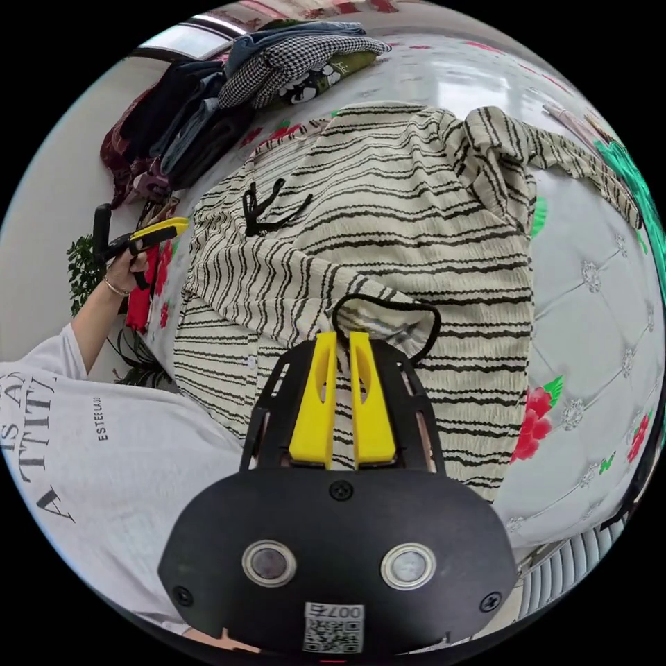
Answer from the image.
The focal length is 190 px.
Query: Let me know the depth of the spot at <472, 197>. Report lengths in centimeters.
Result: 12.7 centimeters
Query: how far away is the spot at <297, 230> from the camera in this shot
Report lengths in centimeters.
Result: 22.9 centimeters
Query: Compute the depth of the spot at <343, 414> in camera coordinates. Report lengths in centimeters.
Result: 19.7 centimeters
